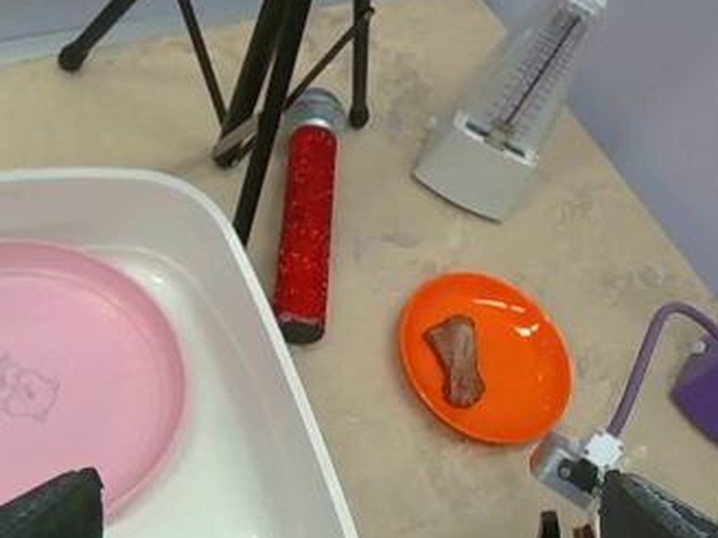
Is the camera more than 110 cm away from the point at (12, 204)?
nope
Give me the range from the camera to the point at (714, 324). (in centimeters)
81.7
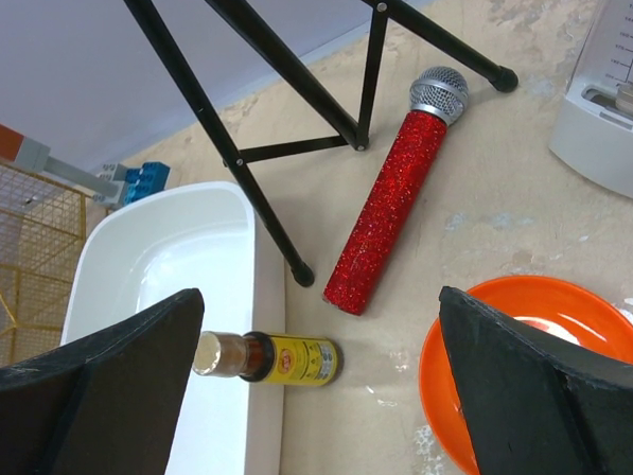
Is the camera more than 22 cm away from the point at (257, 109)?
yep
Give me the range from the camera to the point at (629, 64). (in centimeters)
23.0
